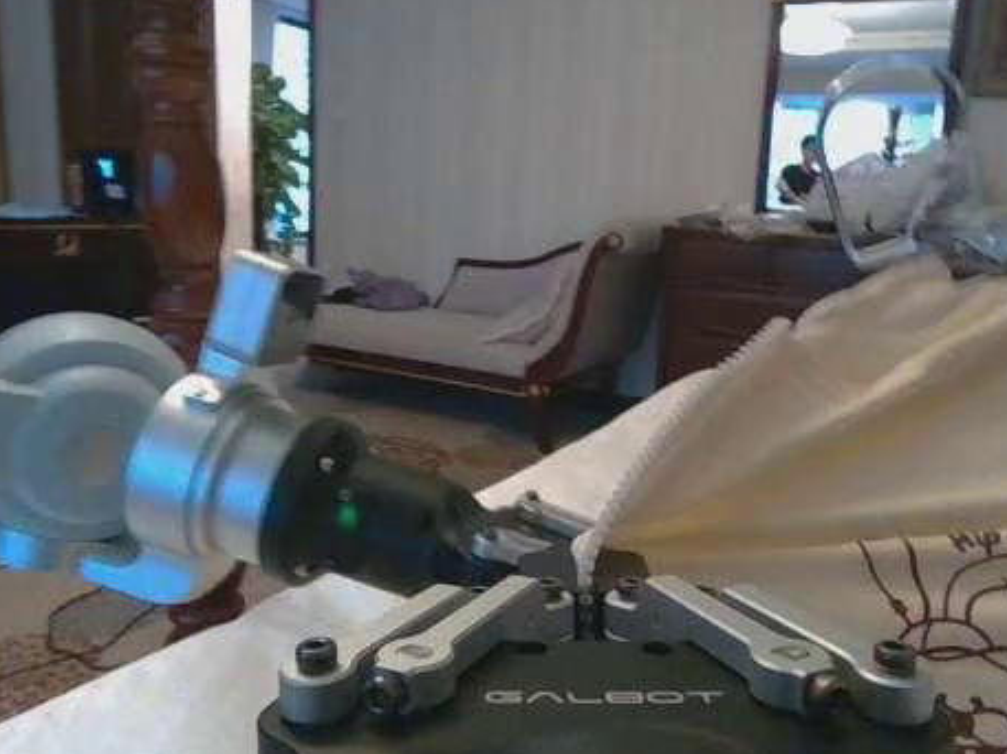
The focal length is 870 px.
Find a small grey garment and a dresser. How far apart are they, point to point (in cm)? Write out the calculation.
Small grey garment: at (377, 294), depth ≈ 409.9 cm
Dresser: at (726, 285), depth ≈ 314.2 cm
Difference in the image plane ≈ 143.8 cm
Depth difference = 409.9 − 314.2 = 95.7 cm
Total distance = √(difference in the image plane² + depth difference²) = √(143.8² + 95.7²) = 172.7 cm
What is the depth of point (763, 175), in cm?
345.4
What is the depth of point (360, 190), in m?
4.477
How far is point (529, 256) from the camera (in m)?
4.080
